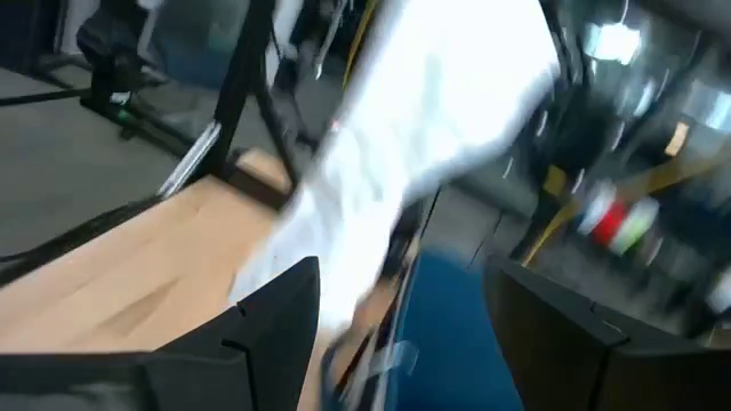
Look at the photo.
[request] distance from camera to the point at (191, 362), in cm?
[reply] 4.2
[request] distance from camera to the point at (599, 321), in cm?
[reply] 6.6
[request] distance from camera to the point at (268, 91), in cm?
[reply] 65.0
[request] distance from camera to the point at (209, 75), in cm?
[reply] 224.4
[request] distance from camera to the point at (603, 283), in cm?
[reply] 300.3
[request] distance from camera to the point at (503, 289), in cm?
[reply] 9.2
